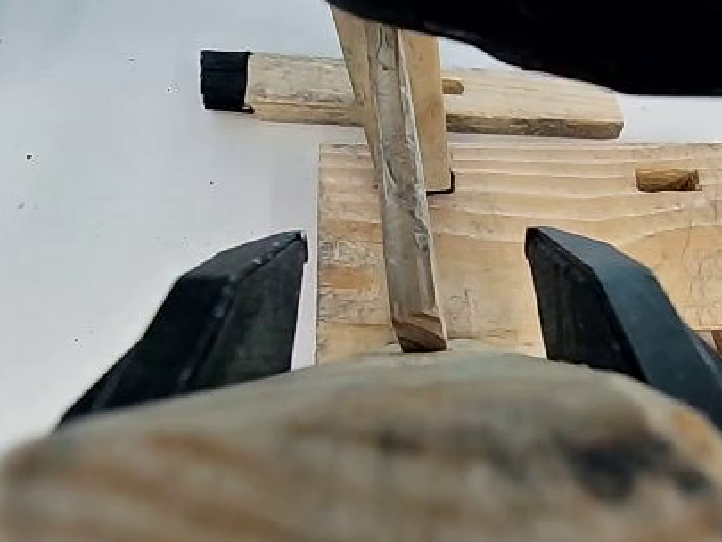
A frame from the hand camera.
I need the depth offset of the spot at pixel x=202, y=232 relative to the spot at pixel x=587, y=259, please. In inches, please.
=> 7.5 inches
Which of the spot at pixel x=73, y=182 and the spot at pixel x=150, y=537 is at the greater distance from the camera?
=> the spot at pixel x=73, y=182
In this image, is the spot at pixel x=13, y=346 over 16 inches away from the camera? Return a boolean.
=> false
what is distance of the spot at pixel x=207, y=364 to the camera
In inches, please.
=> 2.8 inches
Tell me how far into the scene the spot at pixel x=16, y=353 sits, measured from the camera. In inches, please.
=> 10.1 inches
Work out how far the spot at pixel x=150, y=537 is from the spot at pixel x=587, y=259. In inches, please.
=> 2.6 inches
